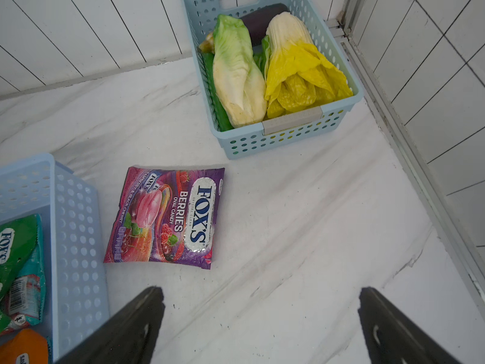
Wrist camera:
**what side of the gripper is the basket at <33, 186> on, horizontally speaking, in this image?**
left

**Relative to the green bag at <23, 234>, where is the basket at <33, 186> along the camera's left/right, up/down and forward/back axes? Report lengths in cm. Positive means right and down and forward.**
[0.5, -5.9, 0.7]

